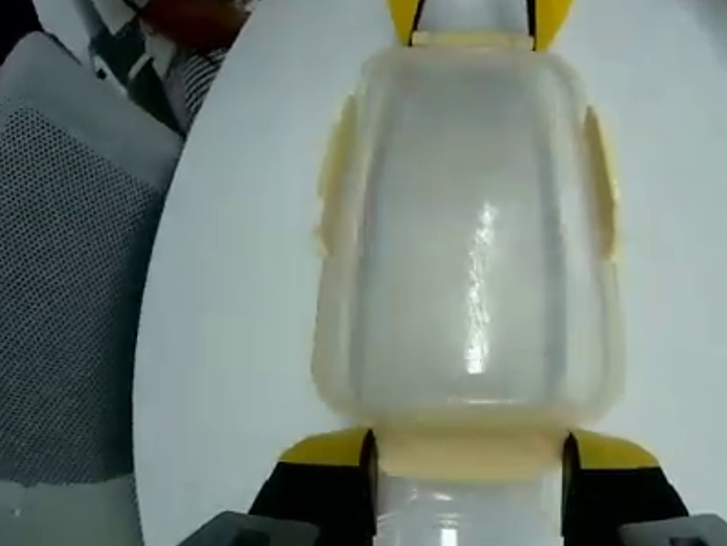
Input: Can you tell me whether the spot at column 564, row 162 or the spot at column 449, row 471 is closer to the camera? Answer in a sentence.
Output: It's the spot at column 449, row 471.
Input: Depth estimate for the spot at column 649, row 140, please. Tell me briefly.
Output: Maybe 0.202 m.
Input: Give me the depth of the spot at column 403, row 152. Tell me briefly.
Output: Roughly 0.196 m from the viewpoint.
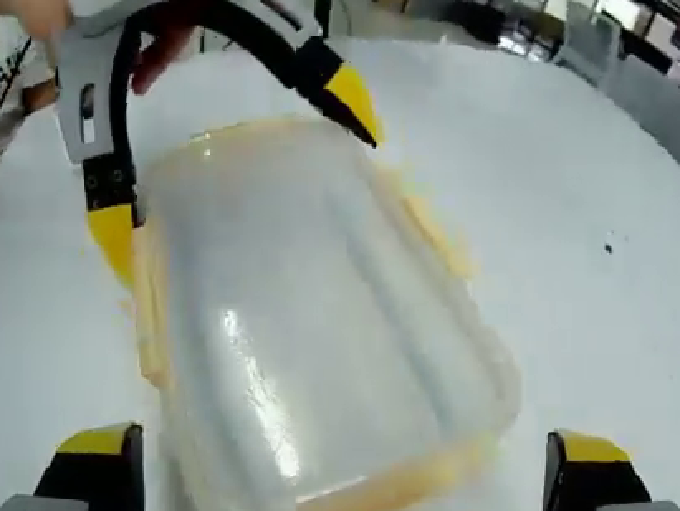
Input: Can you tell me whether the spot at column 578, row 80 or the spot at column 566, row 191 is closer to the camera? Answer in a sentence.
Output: It's the spot at column 566, row 191.
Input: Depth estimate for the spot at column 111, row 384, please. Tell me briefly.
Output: Maybe 0.149 m.
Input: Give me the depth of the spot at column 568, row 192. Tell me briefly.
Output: Roughly 0.300 m from the viewpoint.
